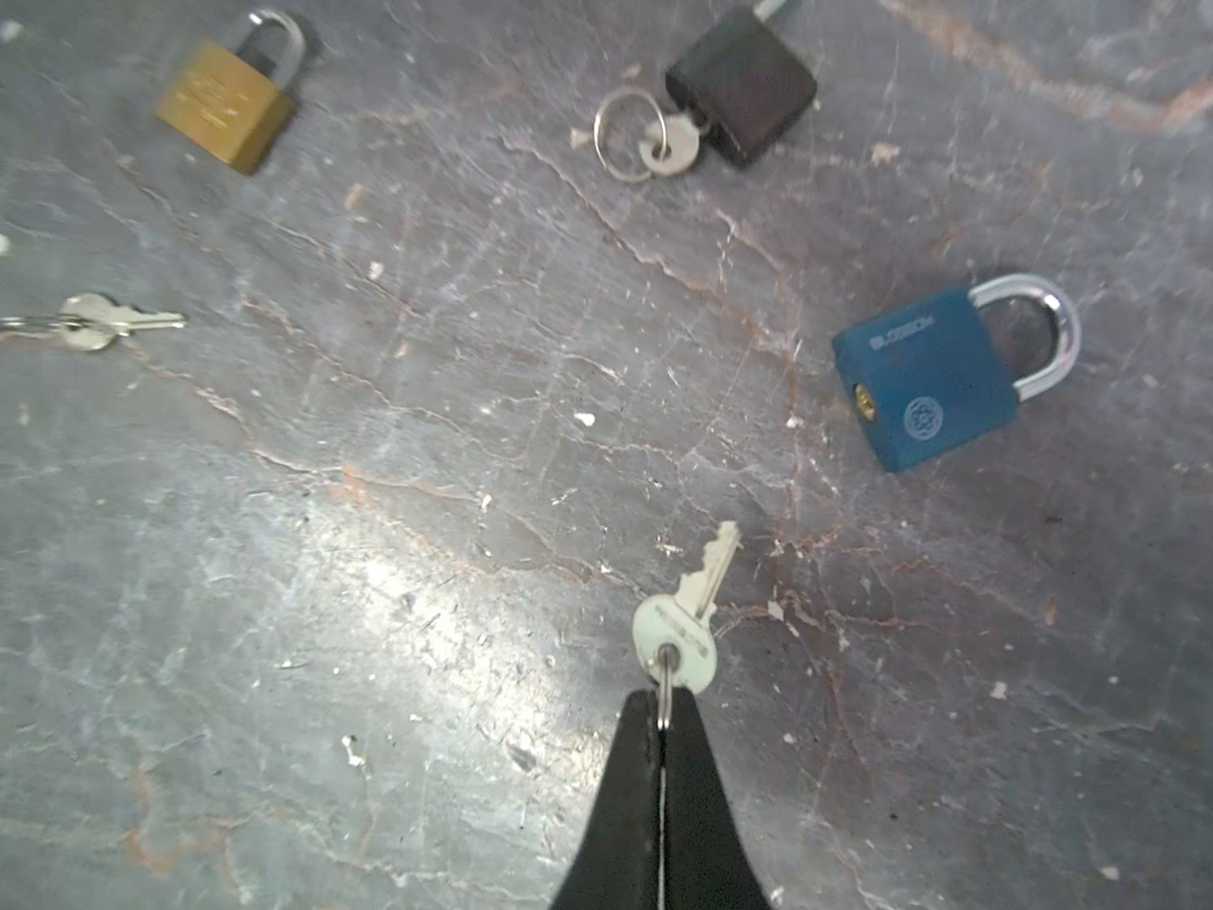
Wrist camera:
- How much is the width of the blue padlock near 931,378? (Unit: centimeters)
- 3.6 cm.
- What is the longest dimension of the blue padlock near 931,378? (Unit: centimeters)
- 6.4 cm.
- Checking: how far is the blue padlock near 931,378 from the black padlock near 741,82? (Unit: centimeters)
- 9.1 cm.
